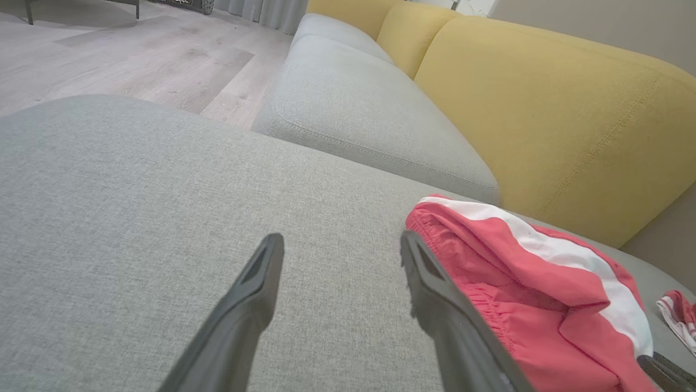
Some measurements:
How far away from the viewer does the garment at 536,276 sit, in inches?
Close to 8.6 in.
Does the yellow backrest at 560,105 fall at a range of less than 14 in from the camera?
No
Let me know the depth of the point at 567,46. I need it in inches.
It's about 29.1 in away.
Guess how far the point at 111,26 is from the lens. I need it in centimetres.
I'd estimate 162.0 cm.
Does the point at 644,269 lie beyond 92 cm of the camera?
No
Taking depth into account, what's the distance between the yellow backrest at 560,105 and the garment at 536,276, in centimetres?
Roughly 60.4 cm in a straight line.
